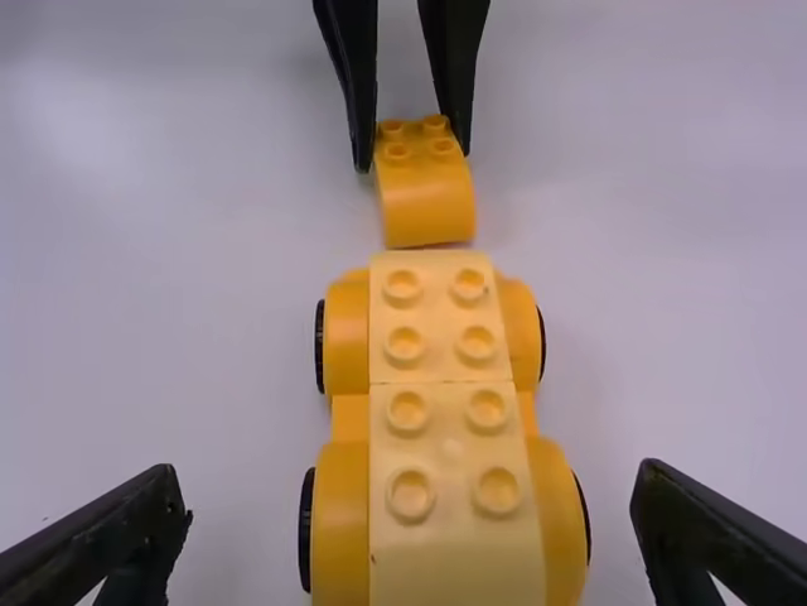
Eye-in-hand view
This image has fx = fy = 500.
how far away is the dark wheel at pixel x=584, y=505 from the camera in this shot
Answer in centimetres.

10.3

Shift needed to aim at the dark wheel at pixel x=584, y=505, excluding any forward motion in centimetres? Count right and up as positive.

3.7, -1.0

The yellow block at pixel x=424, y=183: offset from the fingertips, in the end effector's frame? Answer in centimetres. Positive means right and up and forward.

0.5, 3.8, 10.0

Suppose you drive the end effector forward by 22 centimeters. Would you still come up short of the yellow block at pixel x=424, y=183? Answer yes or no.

no

